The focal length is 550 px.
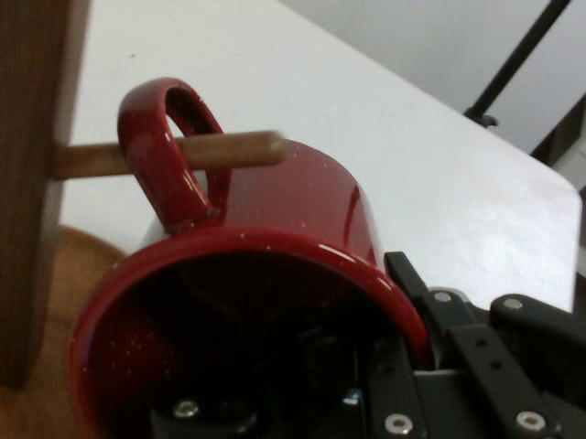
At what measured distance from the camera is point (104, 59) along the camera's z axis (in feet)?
1.30

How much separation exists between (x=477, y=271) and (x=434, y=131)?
153mm

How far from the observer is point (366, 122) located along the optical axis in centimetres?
46.6

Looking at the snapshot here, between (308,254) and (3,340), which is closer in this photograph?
(308,254)

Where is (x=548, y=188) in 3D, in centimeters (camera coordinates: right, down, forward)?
(22.9, -2.7, 50.4)

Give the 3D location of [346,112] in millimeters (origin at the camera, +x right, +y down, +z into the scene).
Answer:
(44, -90, 465)

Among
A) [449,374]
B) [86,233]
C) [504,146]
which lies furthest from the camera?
[504,146]

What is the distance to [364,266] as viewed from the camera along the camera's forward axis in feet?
0.42

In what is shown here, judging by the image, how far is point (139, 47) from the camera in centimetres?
41.9

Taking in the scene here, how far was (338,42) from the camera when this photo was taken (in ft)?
1.74

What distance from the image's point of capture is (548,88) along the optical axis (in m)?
0.77

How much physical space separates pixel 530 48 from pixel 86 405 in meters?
0.57

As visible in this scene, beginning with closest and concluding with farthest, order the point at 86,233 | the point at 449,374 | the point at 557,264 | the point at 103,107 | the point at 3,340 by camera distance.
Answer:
the point at 449,374 → the point at 3,340 → the point at 86,233 → the point at 103,107 → the point at 557,264

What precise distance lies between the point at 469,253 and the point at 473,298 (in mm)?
41

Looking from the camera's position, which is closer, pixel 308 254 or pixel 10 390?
pixel 308 254

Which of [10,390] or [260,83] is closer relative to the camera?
[10,390]

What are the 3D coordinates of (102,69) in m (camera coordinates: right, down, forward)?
(-0.133, -0.105, 0.389)

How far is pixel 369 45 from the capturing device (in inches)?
33.27

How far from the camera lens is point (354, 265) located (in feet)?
0.41

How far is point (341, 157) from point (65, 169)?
29.4 cm

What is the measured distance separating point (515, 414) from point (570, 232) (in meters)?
0.42

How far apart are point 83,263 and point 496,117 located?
2.311ft

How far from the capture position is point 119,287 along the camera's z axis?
0.13m
